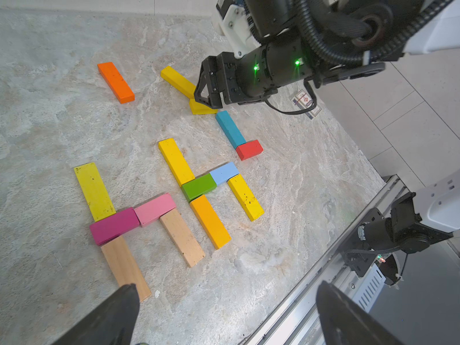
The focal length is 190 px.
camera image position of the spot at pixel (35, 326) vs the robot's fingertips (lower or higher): lower
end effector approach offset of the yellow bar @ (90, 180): 198 mm
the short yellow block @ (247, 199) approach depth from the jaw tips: 259 mm
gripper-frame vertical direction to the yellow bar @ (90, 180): down
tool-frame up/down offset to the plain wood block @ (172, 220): down 107 mm
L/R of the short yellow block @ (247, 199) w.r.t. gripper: right
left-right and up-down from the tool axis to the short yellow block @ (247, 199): right 36 mm, down 113 mm
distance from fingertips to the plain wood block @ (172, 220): 235 mm
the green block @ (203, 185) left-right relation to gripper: left
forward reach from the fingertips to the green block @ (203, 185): 251 mm
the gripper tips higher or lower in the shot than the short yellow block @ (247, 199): lower
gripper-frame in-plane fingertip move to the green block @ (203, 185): left 47 mm, down 79 mm
